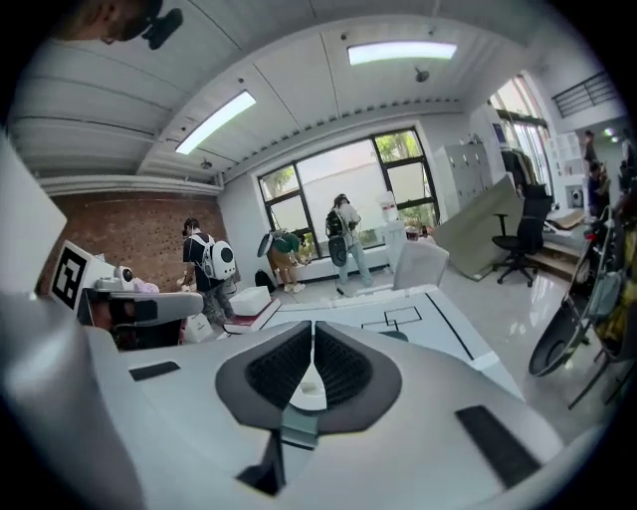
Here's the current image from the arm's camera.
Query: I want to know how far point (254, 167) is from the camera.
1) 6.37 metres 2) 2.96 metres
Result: 2) 2.96 metres
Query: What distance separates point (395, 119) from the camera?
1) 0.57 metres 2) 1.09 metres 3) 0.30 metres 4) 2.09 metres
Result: 4) 2.09 metres
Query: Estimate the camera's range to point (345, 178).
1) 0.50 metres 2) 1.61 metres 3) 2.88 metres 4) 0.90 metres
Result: 3) 2.88 metres
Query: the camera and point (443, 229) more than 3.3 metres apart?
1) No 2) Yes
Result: 1) No
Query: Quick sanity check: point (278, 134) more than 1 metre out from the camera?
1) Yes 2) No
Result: 1) Yes
